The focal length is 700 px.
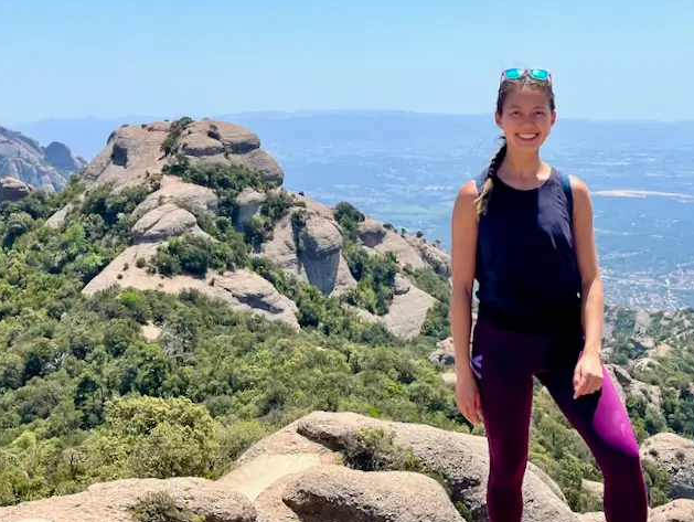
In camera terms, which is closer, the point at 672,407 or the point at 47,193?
the point at 672,407

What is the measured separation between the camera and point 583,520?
12432 mm

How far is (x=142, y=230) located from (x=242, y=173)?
14124mm

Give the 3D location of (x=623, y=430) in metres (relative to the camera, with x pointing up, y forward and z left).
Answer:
(-0.99, 4.00, -1.61)

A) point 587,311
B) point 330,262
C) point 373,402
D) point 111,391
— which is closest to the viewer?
point 587,311

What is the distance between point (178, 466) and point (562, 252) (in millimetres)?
9668

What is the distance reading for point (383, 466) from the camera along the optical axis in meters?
12.4

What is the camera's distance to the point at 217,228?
52.4 metres

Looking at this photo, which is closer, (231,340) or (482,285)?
(482,285)

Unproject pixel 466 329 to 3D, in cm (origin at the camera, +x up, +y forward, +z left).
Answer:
(-44, 442, -76)

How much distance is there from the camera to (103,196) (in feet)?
182

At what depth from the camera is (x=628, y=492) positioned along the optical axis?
3974 mm

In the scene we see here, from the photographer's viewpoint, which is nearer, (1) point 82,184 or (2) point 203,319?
(2) point 203,319

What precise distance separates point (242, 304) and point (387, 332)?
11.9 m

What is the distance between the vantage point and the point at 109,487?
8.07 m

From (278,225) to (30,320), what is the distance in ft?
74.3

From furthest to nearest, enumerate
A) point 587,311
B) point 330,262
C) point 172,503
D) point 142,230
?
point 330,262
point 142,230
point 172,503
point 587,311

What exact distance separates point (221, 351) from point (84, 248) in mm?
19820

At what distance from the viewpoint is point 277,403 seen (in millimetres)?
25667

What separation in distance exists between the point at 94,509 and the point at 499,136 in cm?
594

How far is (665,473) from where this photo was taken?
2488 cm

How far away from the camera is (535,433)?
25.3 m

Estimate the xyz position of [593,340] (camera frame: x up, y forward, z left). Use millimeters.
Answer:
(-472, 4097, -1461)
